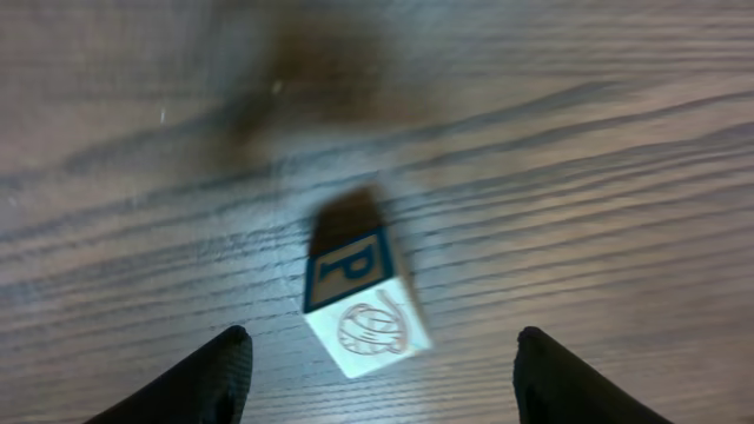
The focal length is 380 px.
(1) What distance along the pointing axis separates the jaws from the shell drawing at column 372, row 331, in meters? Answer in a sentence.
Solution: The forward offset of the shell drawing at column 372, row 331 from the gripper's fingertips along the approach axis is 0.013 meters.
